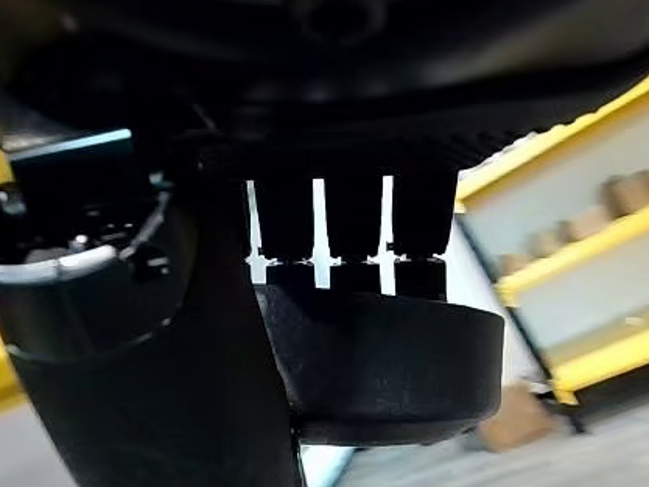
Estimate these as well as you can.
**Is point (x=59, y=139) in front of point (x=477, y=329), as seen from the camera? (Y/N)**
Y.

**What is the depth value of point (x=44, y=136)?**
6.2 cm.

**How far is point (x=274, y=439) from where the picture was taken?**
8.6 cm.

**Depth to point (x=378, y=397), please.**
10.3 cm.

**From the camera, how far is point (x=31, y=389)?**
7.0 cm.

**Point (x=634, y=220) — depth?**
147.4 cm.

